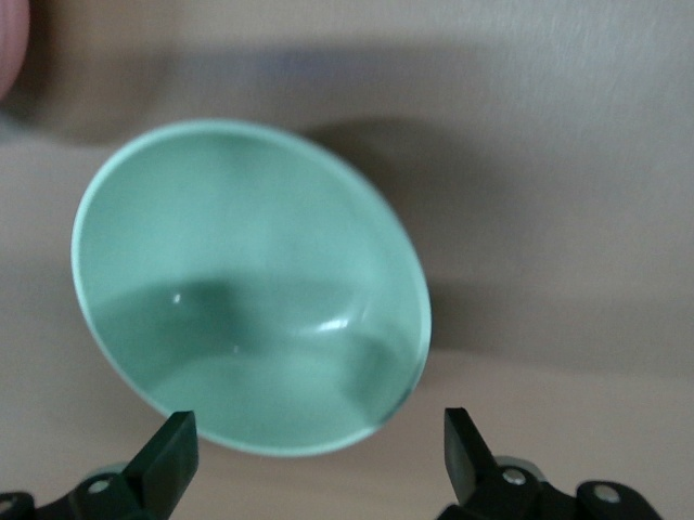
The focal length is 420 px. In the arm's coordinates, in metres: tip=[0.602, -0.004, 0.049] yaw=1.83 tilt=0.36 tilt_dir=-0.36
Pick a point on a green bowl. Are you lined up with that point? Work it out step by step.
Green bowl: at (249, 287)
Going straight down, the gripper lands at: (338, 370)
Error right in the image ≈ -0.046 m
Error up in the image ≈ 0.030 m
Image right, in the arm's axes = (cos(yaw), sin(yaw)) = (cos(1.83), sin(1.83)) = (-0.256, 0.967)
Image up, in the arm's axes = (-sin(yaw), cos(yaw)) = (-0.967, -0.256)
Move = error right * image right + error up * image up = -0.046 * (-0.256, 0.967) + 0.030 * (-0.967, -0.256) = (-0.017, -0.052) m
Target = tip + move = (0.602, -0.004) + (-0.017, -0.052) = (0.585, -0.056) m
Distance to move = sqrt((-0.017)^2 + (-0.052)^2) = 0.055 m
Lined up (within 0.02 m)? 0.055 >= 0.02, so no
